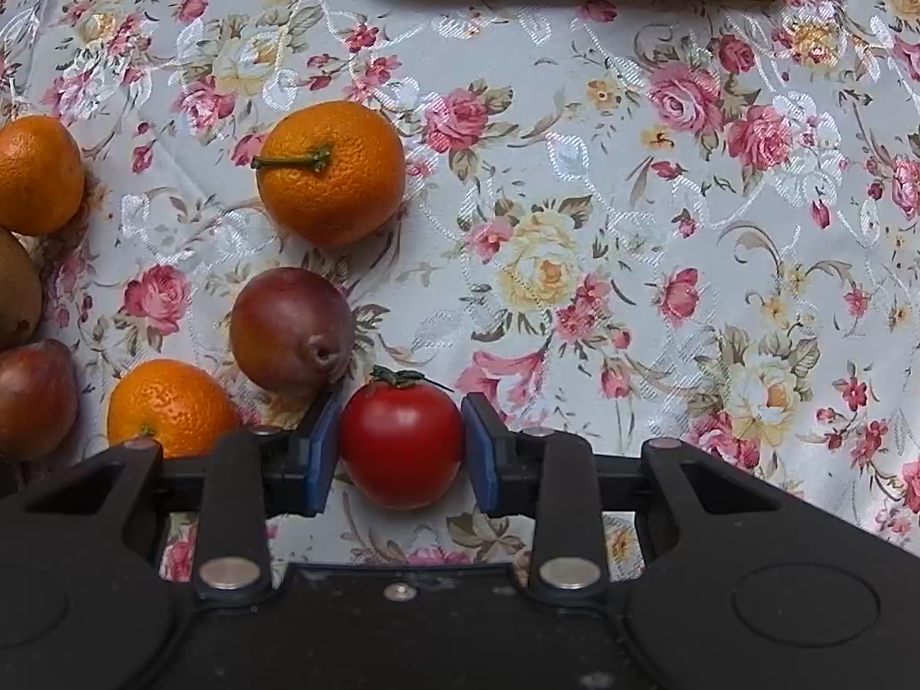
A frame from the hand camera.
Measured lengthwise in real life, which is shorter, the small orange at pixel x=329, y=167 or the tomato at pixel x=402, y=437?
the tomato
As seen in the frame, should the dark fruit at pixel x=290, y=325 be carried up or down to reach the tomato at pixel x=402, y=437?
down
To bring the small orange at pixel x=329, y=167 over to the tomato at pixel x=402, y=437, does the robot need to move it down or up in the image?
down
